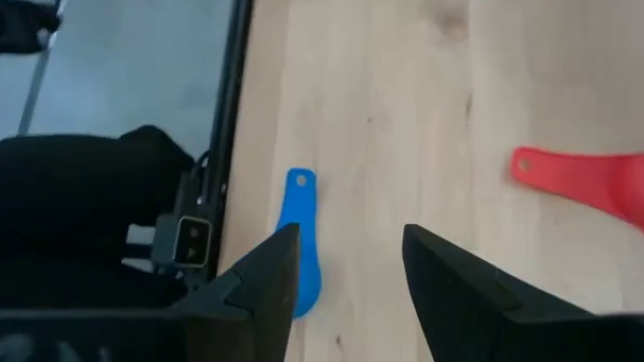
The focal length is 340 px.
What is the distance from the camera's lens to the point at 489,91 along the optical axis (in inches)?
11.84

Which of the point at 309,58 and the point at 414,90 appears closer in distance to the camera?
the point at 414,90

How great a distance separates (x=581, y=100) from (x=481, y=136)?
8.3cm

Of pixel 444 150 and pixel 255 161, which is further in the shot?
pixel 255 161

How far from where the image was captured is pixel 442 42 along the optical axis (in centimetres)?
32.3

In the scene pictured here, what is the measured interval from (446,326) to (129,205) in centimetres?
36.5

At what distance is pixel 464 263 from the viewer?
7.4 centimetres

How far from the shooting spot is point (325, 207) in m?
0.322

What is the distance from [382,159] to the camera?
1.036ft

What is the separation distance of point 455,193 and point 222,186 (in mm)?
229

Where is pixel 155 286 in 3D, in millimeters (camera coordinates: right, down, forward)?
(-169, 107, 351)

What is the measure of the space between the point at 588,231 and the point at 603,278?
0.034 m

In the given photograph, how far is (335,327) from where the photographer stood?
0.966 feet

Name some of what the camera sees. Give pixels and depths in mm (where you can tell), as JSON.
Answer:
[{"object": "red cup", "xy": [601, 184], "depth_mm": 257}, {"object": "blue cup", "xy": [306, 242]}]

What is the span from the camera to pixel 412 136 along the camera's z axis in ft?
1.025

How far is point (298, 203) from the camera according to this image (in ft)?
1.056

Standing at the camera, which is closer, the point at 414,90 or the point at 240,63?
the point at 414,90

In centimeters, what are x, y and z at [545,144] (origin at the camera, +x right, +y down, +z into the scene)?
(18.3, -3.0, 27.8)
